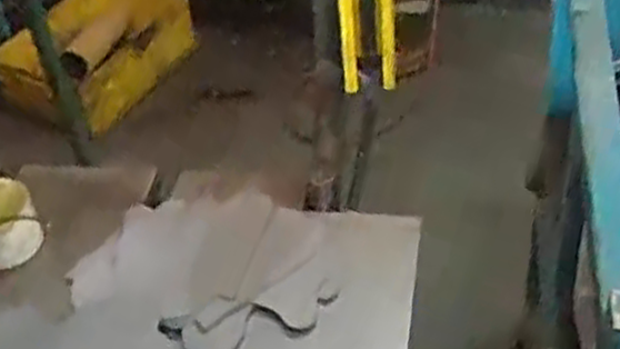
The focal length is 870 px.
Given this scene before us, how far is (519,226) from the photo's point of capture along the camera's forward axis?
82.00 inches

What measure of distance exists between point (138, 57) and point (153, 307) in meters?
1.693

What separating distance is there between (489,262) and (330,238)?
5.070 ft

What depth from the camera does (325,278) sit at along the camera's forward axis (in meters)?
0.712

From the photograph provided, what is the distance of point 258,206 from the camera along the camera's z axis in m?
0.766

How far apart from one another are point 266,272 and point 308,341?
0.068 metres

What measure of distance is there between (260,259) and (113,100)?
1.799 meters

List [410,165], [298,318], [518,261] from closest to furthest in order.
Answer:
[298,318] < [410,165] < [518,261]

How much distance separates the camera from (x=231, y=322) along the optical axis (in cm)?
67.5

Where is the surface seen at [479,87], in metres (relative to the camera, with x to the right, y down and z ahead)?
(0.331, -0.170, 1.697)

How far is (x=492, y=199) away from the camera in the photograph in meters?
2.028

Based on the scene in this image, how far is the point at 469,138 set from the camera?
1867mm

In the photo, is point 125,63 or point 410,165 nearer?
point 410,165

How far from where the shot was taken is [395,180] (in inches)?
79.86

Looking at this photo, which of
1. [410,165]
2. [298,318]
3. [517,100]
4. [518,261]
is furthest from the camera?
[518,261]

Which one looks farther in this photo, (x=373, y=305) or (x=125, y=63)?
(x=125, y=63)

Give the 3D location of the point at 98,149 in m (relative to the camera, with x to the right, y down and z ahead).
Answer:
(-0.586, -0.069, 2.457)

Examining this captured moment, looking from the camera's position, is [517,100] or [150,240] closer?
[150,240]

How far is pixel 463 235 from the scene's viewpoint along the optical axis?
215.7 cm

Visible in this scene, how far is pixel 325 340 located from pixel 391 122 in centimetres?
123.7

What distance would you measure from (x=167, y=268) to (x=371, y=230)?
174mm

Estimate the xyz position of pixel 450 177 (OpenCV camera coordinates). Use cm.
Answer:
(32.5, 0.6, 200.7)

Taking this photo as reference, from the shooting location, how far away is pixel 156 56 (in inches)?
91.43
